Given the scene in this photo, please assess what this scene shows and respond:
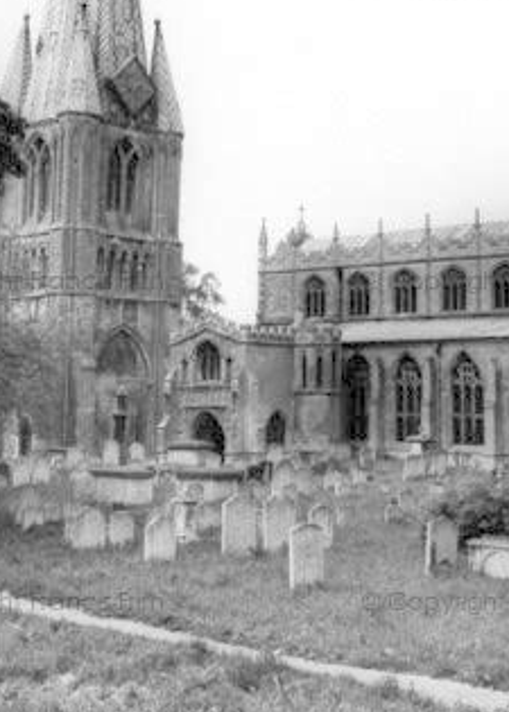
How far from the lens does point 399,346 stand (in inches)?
1660

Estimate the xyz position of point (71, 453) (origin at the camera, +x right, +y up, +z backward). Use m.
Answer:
(-6.50, -3.42, -37.02)

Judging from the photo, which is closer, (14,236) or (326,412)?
(326,412)

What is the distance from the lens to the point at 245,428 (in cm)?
4033

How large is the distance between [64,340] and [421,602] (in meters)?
34.3

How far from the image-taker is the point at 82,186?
4829cm

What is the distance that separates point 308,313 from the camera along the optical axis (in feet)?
162

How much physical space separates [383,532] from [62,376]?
28.2 m

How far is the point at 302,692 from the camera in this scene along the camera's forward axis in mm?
9019

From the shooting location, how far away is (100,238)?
160 ft

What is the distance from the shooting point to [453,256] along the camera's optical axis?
147 ft

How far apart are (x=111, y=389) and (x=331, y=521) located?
2956cm

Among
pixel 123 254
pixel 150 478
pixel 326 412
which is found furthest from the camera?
pixel 123 254

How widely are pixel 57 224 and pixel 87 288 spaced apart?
3.43 meters

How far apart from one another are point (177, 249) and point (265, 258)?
14.9ft

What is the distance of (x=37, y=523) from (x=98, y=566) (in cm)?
502

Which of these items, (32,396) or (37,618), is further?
(32,396)

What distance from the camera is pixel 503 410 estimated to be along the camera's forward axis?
38480 millimetres

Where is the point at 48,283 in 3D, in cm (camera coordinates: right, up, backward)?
(-958, 340, -4794)

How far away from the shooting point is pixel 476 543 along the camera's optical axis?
15.8 metres

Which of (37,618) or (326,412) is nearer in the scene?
(37,618)

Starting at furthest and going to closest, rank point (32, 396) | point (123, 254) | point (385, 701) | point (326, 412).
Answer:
1. point (123, 254)
2. point (326, 412)
3. point (32, 396)
4. point (385, 701)

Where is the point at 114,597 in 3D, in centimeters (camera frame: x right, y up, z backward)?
(-179, -309, -1348)
